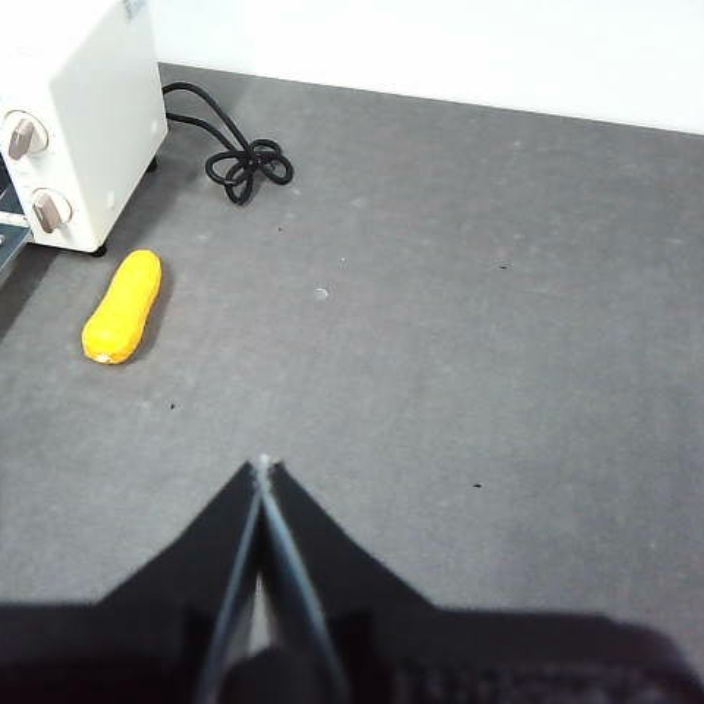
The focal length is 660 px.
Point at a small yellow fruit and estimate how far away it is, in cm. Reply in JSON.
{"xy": [113, 330], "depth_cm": 55.1}
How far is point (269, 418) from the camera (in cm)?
53.7
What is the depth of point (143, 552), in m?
0.470
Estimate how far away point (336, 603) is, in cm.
7.9
